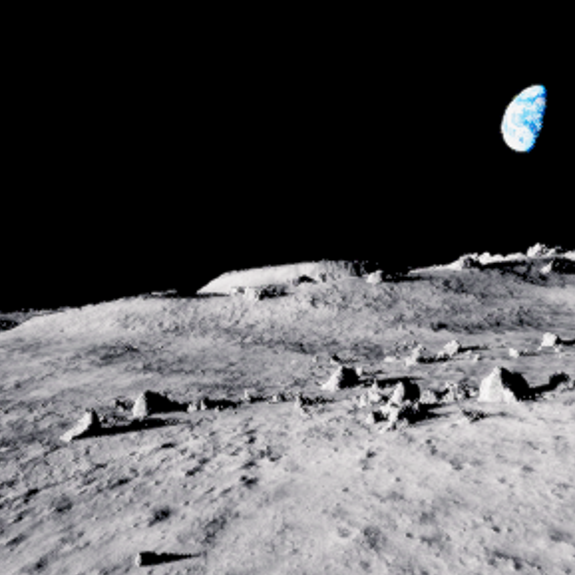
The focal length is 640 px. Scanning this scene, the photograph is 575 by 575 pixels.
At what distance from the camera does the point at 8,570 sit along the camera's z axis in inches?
446

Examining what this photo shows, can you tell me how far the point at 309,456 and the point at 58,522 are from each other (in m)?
6.72

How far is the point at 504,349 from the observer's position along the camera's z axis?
159 ft

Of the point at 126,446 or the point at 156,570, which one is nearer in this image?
the point at 156,570

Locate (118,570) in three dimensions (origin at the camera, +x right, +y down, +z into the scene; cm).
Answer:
(-298, 497, 1042)

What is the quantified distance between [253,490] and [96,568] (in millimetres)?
4592

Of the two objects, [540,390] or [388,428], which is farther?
[540,390]

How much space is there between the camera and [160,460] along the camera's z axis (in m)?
20.2

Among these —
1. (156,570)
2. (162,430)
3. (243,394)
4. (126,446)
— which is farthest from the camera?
(243,394)

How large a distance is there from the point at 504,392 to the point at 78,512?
13.4 meters

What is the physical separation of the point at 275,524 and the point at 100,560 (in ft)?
10.9

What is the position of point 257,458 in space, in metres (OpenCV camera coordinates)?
(-0.87, 5.08, 18.03)

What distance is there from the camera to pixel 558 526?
930 centimetres

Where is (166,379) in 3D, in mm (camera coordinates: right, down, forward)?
(-9530, 7531, 49826)

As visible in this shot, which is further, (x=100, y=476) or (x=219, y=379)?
(x=219, y=379)

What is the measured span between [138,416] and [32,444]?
645 centimetres

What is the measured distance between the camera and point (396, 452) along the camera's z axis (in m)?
15.8

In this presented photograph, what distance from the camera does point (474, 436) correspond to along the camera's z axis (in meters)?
16.1

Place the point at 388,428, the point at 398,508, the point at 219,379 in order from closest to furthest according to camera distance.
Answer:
the point at 398,508
the point at 388,428
the point at 219,379

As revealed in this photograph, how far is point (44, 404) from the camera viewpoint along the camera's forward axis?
134 ft

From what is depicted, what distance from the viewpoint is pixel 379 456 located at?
15696mm

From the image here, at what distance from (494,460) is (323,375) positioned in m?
30.4

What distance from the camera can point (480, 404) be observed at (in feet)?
68.0
